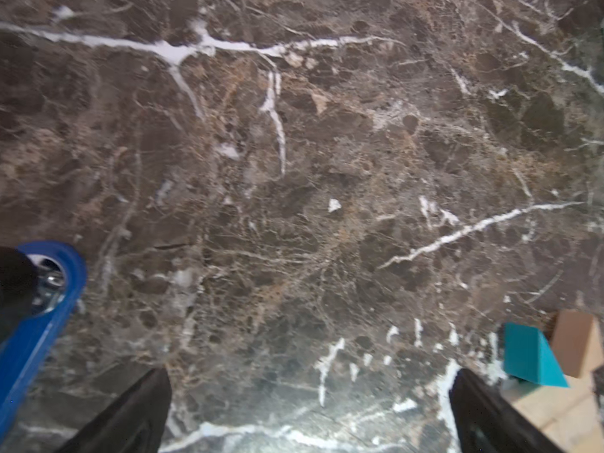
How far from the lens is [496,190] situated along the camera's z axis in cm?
27.6

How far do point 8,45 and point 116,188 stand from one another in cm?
8.9

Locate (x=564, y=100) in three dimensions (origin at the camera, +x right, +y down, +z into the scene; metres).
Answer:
(0.309, -0.139, 0.327)

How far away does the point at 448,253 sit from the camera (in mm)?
248

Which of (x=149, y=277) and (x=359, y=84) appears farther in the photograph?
(x=359, y=84)

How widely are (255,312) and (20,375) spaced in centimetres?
11.5

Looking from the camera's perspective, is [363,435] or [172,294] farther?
[363,435]

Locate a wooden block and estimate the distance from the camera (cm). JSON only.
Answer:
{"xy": [562, 409], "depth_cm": 25.7}

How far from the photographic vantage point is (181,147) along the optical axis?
18.3 cm

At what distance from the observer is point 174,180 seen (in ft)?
0.592

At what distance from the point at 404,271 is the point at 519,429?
167 mm

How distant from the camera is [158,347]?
16.9 cm

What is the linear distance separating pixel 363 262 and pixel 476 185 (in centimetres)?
14.2

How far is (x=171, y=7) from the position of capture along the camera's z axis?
189 millimetres

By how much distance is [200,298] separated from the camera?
0.179 m

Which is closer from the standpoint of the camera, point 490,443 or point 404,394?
point 490,443

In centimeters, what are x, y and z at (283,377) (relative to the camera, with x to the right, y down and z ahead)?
(-1.2, 9.3, 19.1)

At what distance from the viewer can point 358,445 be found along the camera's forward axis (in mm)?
205
